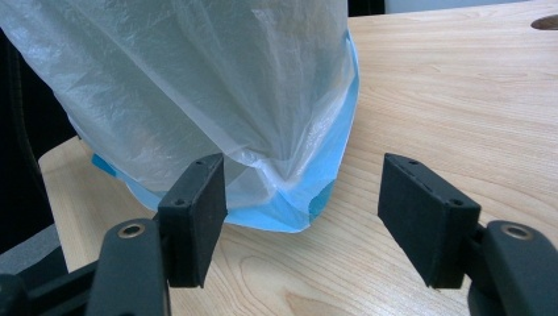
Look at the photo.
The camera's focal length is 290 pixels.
Estimate the distance from the camera to point column 265, row 187. Reply in plain English.
About 18.3 cm from the camera.

Estimate the distance from the camera to point column 466, row 263. Reply in plain English.
About 7.0 cm from the camera.

Estimate the distance from the camera to point column 391, row 271. Reply in plain English.
About 15.7 cm from the camera.

Estimate the distance from the camera to point column 211, row 231. Reply in plain English.
About 8.6 cm from the camera.

Estimate the distance from the camera to point column 117, row 229. Reply in plain English.
About 6.7 cm from the camera.

